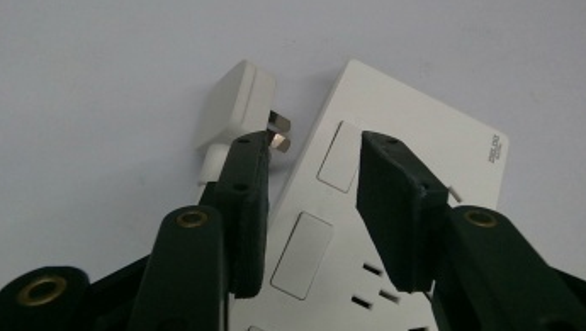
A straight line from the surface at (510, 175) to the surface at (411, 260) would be 14 cm long.
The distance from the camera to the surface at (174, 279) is 6 cm.
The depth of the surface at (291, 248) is 14 cm.
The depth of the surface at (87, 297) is 6 cm.
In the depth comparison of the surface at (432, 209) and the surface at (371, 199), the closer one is the surface at (432, 209).
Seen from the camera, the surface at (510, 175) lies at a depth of 19 cm.
